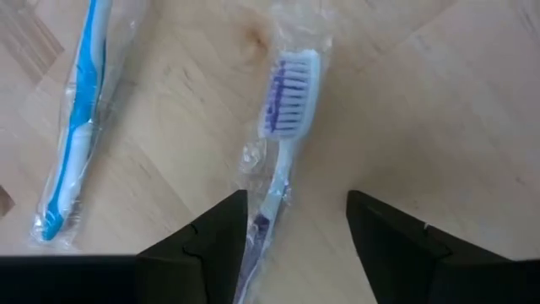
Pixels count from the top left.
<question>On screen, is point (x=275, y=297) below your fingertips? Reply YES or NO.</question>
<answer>YES.</answer>
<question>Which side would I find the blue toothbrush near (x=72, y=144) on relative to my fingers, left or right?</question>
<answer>left</answer>
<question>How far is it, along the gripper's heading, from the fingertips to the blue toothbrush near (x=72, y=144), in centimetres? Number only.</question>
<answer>0.6</answer>
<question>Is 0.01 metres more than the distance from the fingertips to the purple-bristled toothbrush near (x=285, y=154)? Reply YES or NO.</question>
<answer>NO.</answer>
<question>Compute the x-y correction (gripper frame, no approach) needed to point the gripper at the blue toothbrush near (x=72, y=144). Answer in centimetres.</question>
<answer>left: 9.0 and up: 2.1</answer>
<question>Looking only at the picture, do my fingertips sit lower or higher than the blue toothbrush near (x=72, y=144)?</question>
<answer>Lower.</answer>
